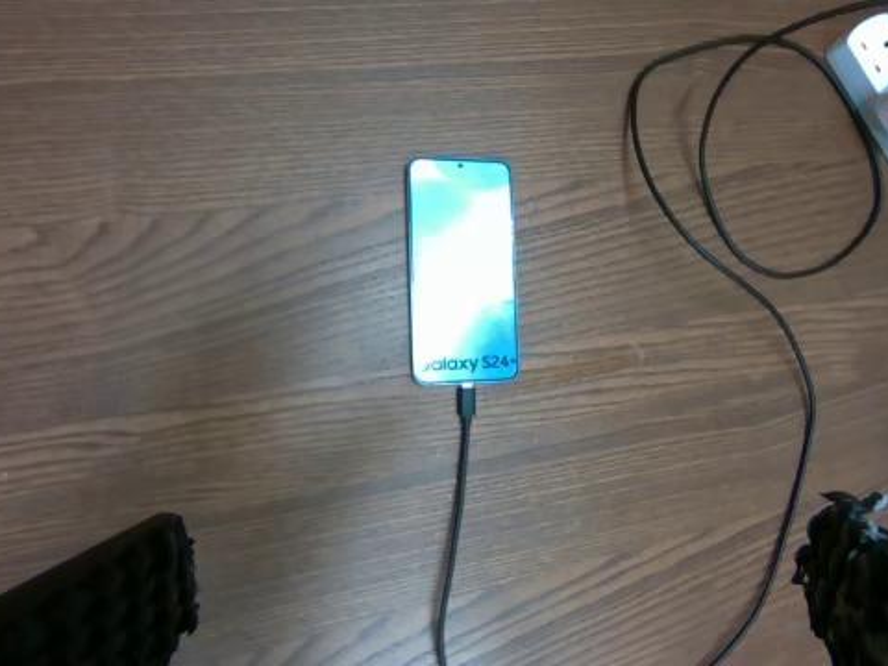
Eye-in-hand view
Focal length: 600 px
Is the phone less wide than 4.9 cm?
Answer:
no
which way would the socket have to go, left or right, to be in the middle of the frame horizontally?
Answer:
left
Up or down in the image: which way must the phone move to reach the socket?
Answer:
up
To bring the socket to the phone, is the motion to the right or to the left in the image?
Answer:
left
